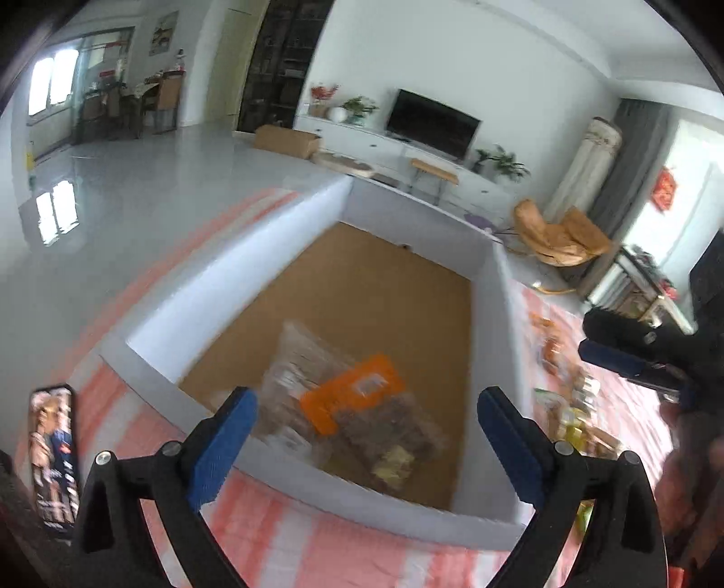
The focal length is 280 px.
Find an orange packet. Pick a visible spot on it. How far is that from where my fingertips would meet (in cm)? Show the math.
Where the fingertips would meet: pixel (365, 385), depth ≈ 13.1 cm
Orange packet: pixel (360, 388), depth ≈ 25.6 cm
Ahead = object depth − fingertip depth = 25.6 − 13.1 = 12.5 cm
Right of the fingertips ≈ -0.4 cm
Down from the fingertips ≈ 3.6 cm
Total distance = √(ahead² + right² + down²) = √(12.5² + (-0.4)² + 3.6²) = 13.0 cm
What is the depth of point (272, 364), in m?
0.256
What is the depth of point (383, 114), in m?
2.363
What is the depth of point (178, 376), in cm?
21.0
